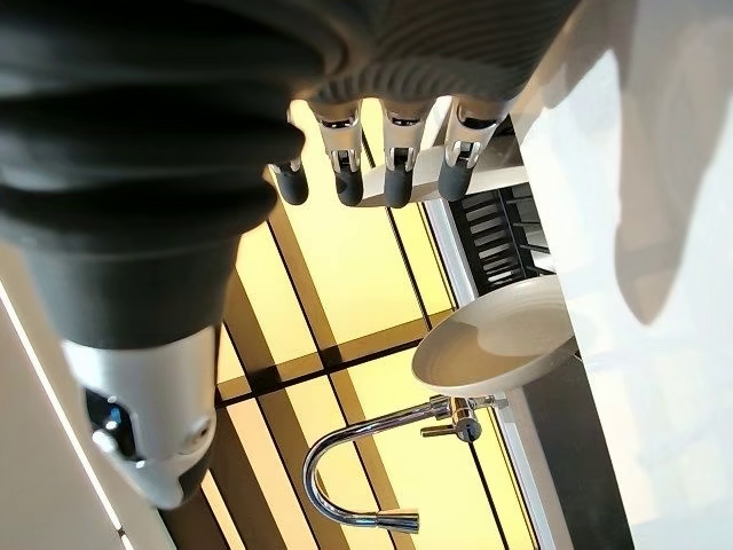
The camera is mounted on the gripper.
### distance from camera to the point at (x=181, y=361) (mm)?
About 68 mm from the camera.

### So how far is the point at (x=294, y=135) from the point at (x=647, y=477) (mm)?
Best guess: 183 mm.

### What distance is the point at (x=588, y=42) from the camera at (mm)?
Close to 98 mm.

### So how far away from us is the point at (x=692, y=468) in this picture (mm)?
That's 116 mm.

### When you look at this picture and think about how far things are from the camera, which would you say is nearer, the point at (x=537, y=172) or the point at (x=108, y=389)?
The point at (x=108, y=389) is closer to the camera.

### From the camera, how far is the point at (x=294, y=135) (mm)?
Estimated at 63 mm.

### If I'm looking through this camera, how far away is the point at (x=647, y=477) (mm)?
Roughly 144 mm from the viewpoint.

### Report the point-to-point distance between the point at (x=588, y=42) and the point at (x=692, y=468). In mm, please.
134 mm

